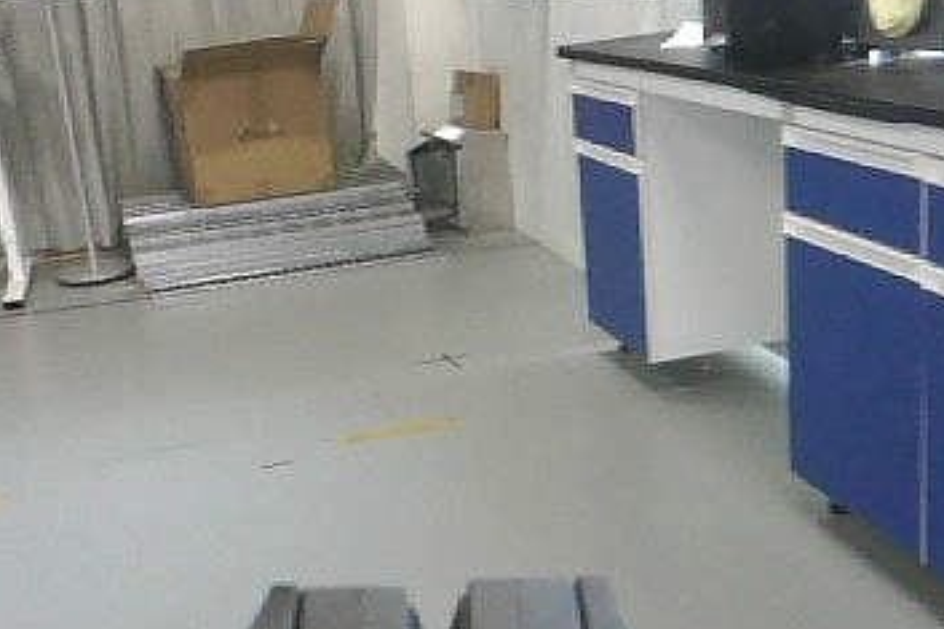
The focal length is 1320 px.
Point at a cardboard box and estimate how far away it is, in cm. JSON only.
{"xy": [247, 103], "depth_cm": 449.1}
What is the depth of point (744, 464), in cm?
255.5
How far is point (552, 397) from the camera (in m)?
3.032
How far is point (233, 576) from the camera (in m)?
2.289
